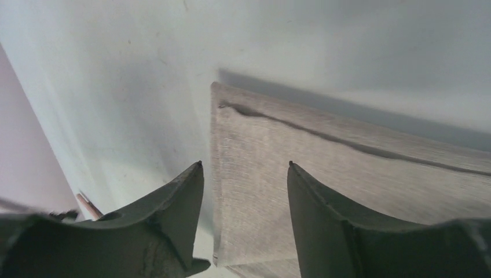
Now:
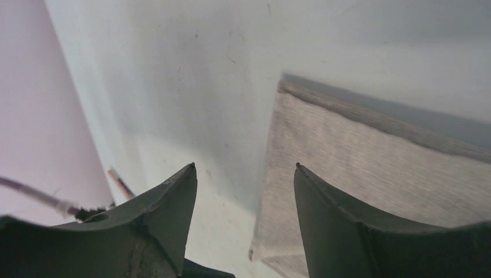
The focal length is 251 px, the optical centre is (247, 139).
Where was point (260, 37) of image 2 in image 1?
[183, 35]
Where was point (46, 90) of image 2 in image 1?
[5, 120]
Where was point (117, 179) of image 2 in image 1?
[87, 202]
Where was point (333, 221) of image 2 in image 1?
on the gripper
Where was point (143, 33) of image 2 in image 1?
[85, 48]
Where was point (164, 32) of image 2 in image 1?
[102, 43]
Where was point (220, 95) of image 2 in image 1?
[160, 100]
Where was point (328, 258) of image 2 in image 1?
on the gripper
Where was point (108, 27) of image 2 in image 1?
[53, 47]
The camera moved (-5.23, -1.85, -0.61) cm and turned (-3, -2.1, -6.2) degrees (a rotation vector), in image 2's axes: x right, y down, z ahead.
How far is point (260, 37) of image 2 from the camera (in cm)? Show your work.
Match in image 1: (183, 35)
Lens distortion: small
Corrected for the turn = (183, 35) rotated by (3, 2.1, 6.2) degrees = (204, 14)
Shift in x = 204 - 260 = -56 px
Pixels from centre = 204 - 247 = -43 px
Depth = (focal length * move right - pixels from centre * move ahead) / shift = (251 * (-5.23) - (-43) * (-0.61)) / (-56) = (-1312.73 - 26.23) / (-56) = -1338.96 / (-56) = 23.9 cm
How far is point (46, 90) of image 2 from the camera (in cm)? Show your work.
Match in image 1: (5, 120)
Lens distortion: small
Corrected for the turn = (5, 120) rotated by (3, 2.1, 6.2) degrees = (24, 83)
Shift in x = 24 - 46 = -22 px
Pixels from centre = 24 - 247 = -223 px
Depth = (focal length * move right - pixels from centre * move ahead) / shift = (251 * (-5.23) - (-223) * (-0.61)) / (-22) = (-1312.73 - 136.03) / (-22) = -1448.76 / (-22) = 65.9 cm
